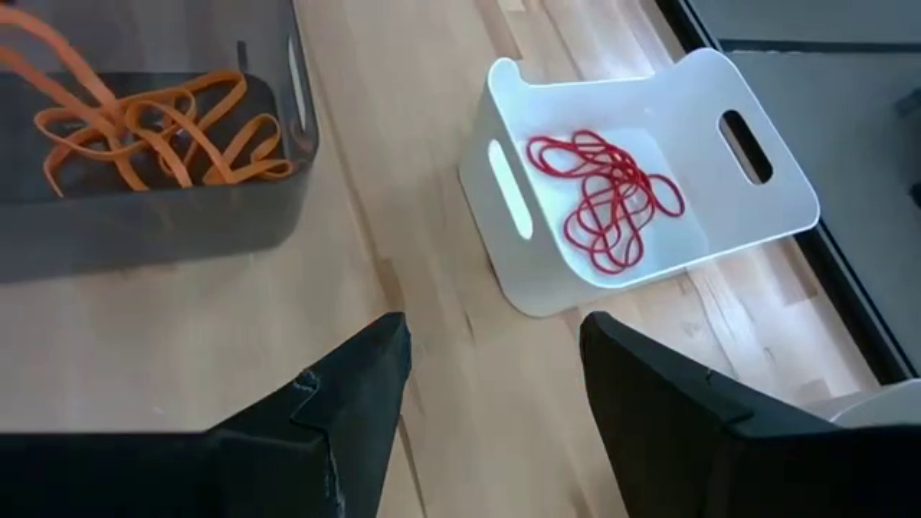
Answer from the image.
Determine whether the white basket at [654, 114] lies to the left or right of the gripper fingers in image coordinates.
Answer: right
Toward which side of the frame must the dark translucent basket at [151, 43] be moved to get to the white basket at [654, 114]? Say left or right.
Answer: right
To narrow the gap to the white basket at [654, 114], which vertical direction should the gripper move in the picture?
Answer: up
Moving forward 500 mm, would the gripper's fingertips stop short of the dark translucent basket at [151, 43]?
Answer: no
